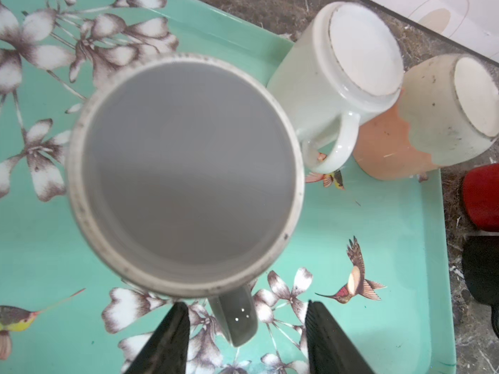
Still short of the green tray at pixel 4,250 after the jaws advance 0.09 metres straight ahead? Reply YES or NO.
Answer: NO
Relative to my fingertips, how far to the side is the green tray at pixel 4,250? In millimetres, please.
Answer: 144 millimetres to the left
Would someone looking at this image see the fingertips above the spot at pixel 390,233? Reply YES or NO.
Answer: NO
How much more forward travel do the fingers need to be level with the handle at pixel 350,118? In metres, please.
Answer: about 0.105 metres
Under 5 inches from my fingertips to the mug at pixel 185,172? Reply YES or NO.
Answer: YES
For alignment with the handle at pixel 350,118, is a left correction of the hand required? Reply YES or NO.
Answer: NO
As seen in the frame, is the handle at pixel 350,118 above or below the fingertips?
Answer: above
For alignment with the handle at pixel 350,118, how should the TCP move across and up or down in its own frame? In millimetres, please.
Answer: 74 millimetres to the right / 51 millimetres up
